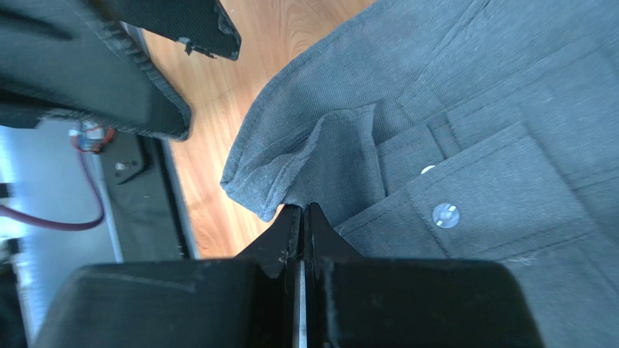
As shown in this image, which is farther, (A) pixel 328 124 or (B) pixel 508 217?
(A) pixel 328 124

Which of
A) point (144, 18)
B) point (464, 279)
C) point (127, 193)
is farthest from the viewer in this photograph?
point (127, 193)

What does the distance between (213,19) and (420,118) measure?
112 millimetres

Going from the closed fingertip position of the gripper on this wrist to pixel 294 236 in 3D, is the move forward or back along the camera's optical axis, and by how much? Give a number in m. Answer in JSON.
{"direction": "back", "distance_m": 0.050}

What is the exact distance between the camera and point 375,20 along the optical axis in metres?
0.16

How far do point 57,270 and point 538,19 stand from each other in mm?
653

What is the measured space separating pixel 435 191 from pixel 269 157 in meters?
0.08

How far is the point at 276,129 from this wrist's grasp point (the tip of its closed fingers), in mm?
40

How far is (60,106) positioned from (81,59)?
1.6 cm

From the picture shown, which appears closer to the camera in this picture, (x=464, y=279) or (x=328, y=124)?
(x=464, y=279)

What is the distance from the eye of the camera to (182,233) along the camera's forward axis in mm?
306

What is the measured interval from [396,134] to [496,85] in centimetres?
5.0

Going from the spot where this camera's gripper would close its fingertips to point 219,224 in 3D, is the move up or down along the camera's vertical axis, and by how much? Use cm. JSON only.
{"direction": "down", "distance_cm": 2.7}

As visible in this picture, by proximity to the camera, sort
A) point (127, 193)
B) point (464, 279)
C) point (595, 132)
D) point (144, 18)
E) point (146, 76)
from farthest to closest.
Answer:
1. point (127, 193)
2. point (144, 18)
3. point (595, 132)
4. point (146, 76)
5. point (464, 279)

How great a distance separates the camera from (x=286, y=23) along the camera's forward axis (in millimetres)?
212

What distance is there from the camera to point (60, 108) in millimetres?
85

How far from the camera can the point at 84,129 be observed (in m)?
0.38

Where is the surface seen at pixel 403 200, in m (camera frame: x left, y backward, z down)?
(-0.049, -0.156, 0.014)

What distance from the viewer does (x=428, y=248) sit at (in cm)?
15.2

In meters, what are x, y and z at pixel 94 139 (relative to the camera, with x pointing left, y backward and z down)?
(0.252, -0.368, -0.040)

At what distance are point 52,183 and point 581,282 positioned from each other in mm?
618

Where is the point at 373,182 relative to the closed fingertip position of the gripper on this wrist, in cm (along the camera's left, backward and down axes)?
(-3.7, -1.7, -1.2)

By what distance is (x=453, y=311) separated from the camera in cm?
3.1

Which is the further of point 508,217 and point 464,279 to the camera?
point 508,217

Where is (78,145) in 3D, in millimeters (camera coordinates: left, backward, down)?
(291, -395, -36)

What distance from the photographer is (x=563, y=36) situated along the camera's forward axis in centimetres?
12.5

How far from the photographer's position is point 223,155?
258mm
